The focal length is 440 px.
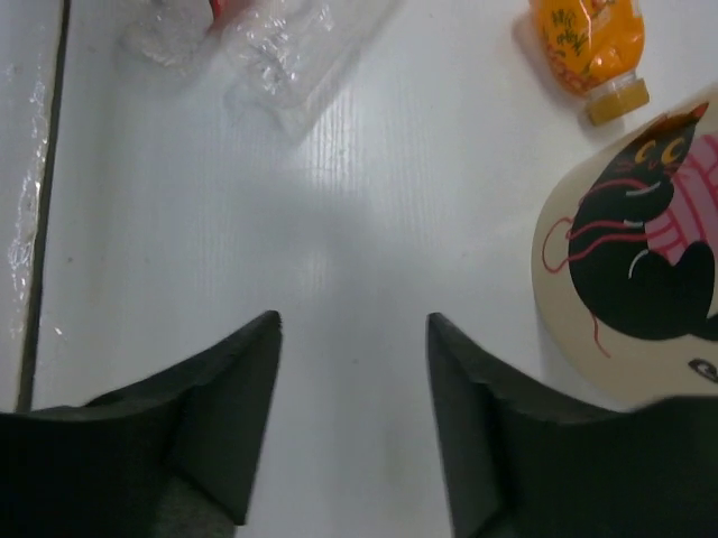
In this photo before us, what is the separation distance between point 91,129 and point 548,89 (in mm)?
337

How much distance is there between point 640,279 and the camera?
232 mm

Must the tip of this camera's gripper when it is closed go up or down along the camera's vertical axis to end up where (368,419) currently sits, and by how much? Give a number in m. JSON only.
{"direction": "down", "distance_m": 0.080}

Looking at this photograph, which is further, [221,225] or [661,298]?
[221,225]

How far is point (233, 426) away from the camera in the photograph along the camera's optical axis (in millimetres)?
83

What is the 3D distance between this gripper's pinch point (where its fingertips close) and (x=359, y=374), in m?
0.15

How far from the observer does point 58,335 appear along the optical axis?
0.866 feet

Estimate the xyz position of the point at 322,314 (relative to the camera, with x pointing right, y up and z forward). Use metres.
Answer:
(-0.031, -0.032, 0.291)

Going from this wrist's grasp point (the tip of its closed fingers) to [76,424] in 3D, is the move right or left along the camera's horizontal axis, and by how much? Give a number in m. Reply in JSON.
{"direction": "left", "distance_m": 0.022}

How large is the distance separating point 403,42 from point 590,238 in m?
0.20

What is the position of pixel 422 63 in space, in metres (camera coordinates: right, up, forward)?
(0.041, 0.156, 0.337)

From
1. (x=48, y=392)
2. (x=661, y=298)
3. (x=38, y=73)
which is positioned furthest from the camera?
(x=38, y=73)

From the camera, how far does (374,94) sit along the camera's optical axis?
32.5 cm

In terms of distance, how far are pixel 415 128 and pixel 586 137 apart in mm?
141

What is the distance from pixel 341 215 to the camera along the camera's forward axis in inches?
12.02

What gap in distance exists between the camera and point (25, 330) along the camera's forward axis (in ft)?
0.85

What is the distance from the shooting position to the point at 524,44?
355mm

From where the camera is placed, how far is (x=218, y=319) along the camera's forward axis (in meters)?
0.28

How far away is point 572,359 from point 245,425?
0.910ft

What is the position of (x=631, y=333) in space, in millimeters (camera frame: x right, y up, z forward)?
(148, -38, 246)

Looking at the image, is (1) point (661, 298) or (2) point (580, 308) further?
(2) point (580, 308)

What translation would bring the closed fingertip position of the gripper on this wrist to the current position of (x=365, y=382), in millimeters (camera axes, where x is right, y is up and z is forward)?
(3, -57, 139)

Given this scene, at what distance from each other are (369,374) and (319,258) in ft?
0.28

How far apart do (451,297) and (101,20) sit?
0.31 metres

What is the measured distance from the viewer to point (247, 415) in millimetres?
91

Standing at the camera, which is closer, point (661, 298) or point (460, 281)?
point (661, 298)

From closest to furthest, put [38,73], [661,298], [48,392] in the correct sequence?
[661,298], [48,392], [38,73]
